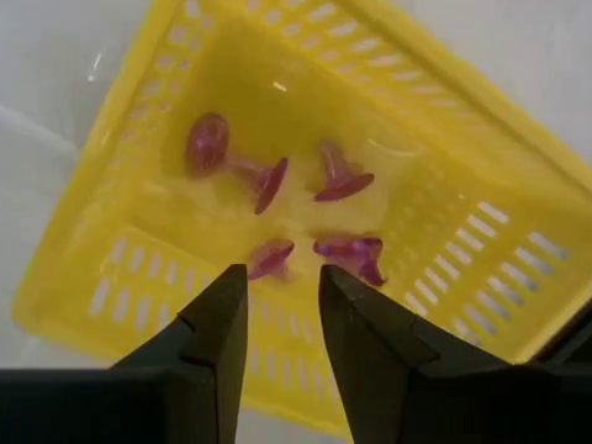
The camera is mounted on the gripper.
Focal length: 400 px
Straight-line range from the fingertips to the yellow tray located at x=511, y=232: 9.7 centimeters.
